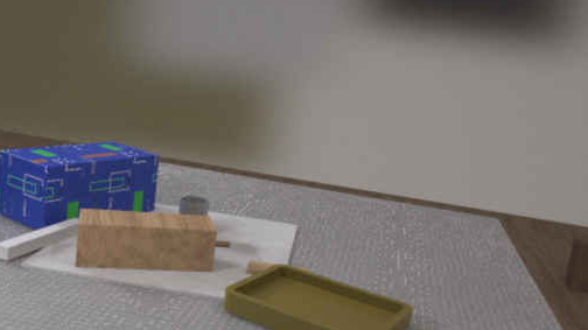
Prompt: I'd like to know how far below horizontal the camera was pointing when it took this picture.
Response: 11°.

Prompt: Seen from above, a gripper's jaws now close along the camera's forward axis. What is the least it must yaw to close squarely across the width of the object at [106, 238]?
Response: 15°.

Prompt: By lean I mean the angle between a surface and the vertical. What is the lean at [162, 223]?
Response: 88°.

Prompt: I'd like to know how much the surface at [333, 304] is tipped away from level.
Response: 0°.

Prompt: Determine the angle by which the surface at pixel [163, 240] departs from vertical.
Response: 0°.

